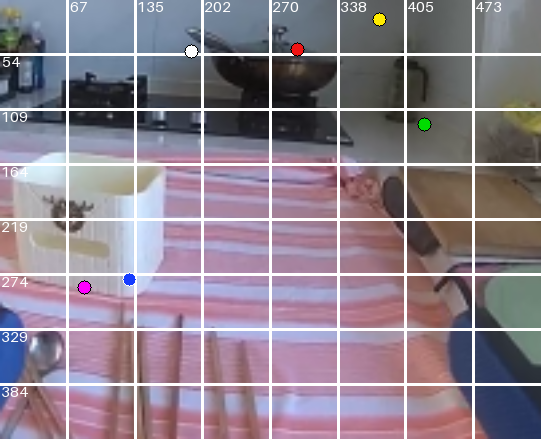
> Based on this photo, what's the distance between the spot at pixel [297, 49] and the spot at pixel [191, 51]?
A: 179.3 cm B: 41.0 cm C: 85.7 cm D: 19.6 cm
B
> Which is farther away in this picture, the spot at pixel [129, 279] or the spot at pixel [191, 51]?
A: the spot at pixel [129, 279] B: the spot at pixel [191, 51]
B
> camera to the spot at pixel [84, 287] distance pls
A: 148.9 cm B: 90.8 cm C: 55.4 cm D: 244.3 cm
C
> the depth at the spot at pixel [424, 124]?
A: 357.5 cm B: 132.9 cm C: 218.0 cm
B
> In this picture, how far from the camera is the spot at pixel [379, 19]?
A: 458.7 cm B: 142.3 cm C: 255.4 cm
B
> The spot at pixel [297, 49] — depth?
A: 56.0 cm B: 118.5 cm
B
